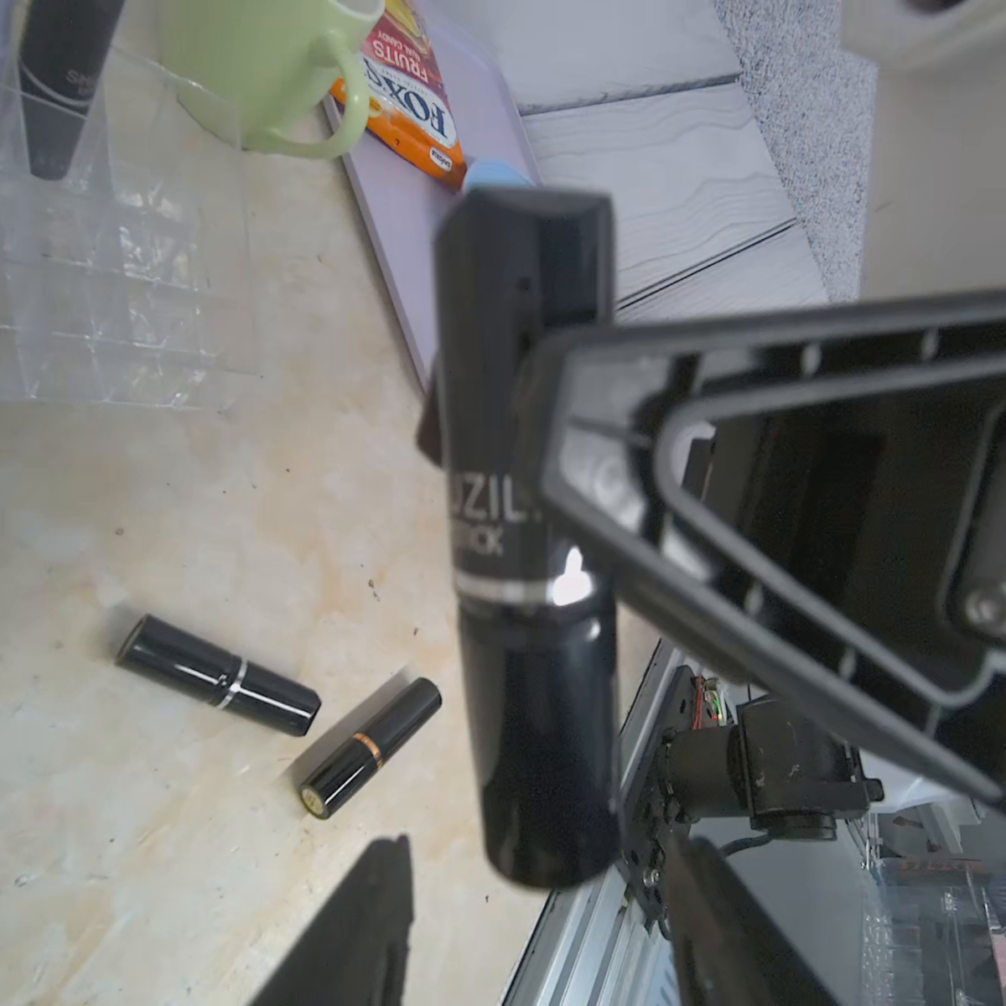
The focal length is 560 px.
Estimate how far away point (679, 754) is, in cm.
42.4
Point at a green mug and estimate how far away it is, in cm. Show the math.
Pixel: (261, 54)
Edges: (184, 78), (366, 78)
Apparent size = 366 - 184 = 182 px
True size: about 9.1 cm
Depth = focal length * true size / apparent size = 560 * 9.1 / 182 = 28.0 cm
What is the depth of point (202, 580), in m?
0.239
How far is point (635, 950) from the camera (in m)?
0.373
